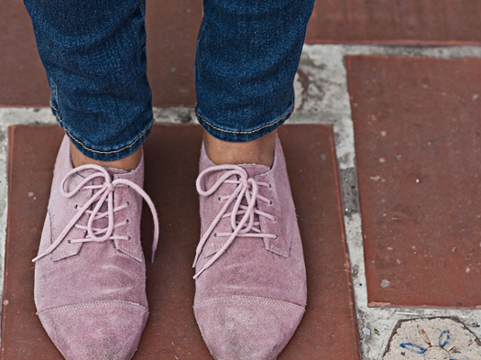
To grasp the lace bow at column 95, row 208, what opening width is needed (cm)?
10.0 centimetres.
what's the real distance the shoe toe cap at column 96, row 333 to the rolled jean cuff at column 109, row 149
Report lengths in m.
0.151 metres.
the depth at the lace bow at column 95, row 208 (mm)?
767 millimetres.
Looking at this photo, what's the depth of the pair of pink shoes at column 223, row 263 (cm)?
77.3 centimetres.
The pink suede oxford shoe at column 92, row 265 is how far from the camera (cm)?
76.5 centimetres.
